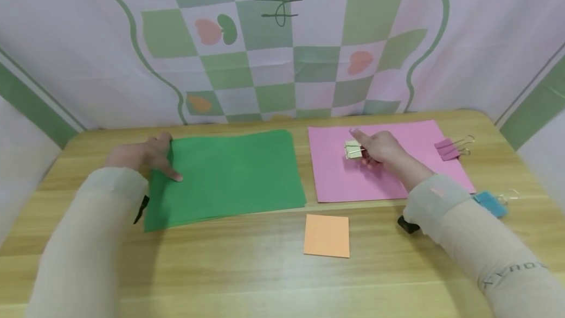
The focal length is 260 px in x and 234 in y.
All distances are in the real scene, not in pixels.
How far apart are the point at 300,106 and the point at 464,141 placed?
1.162ft

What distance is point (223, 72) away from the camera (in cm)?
50.8

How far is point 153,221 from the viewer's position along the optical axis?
481mm

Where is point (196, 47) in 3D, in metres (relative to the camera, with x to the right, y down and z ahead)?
(-0.149, -0.214, 0.454)

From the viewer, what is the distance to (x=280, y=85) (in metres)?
0.547

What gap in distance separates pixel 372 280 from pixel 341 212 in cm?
12.8

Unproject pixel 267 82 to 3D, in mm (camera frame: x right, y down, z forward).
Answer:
(-30, -175, 538)

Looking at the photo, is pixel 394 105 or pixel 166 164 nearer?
pixel 166 164

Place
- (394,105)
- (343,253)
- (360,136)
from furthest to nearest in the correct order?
(394,105), (360,136), (343,253)

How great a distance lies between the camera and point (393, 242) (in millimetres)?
430

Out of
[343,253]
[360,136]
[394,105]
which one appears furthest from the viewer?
[394,105]

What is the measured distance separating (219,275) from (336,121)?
438mm

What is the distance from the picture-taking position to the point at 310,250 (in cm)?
43.0

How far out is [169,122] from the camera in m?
0.638

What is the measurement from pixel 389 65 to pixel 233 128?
1.271 ft

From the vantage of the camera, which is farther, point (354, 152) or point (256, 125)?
point (256, 125)

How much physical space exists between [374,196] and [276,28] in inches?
14.75

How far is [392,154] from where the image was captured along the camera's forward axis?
413mm

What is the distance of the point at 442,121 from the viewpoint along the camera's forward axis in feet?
1.958

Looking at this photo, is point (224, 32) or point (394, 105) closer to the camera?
point (224, 32)

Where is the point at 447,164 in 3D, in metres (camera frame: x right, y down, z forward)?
(0.335, 0.013, 0.512)

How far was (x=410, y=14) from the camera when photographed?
1.365ft

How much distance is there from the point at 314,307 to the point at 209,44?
1.627 feet
